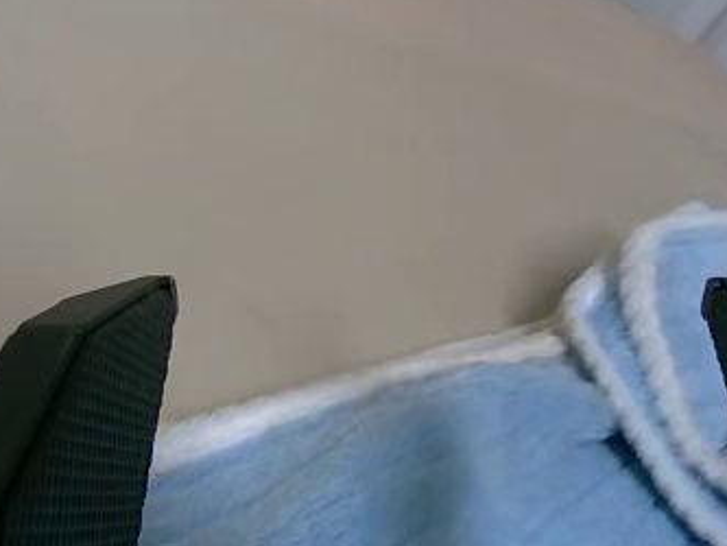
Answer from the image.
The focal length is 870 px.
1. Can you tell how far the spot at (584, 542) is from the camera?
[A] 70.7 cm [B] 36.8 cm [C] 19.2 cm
C
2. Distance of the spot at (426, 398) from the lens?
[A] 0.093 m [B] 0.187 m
B
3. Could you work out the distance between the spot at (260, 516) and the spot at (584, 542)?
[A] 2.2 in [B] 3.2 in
B
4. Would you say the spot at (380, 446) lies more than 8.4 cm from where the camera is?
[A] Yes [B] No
A
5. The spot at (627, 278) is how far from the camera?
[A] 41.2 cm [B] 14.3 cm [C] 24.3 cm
C
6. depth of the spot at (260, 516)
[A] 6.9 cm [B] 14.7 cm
B
